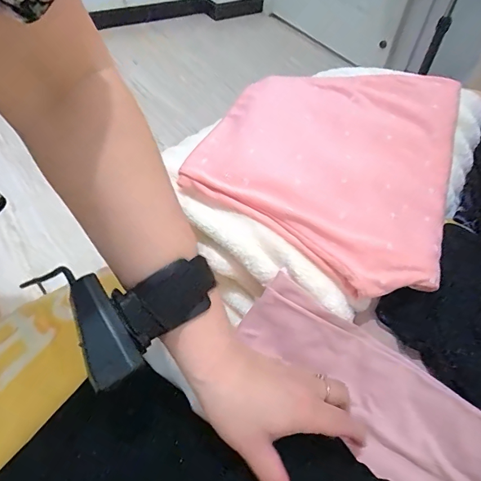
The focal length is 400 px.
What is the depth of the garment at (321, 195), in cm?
42.6
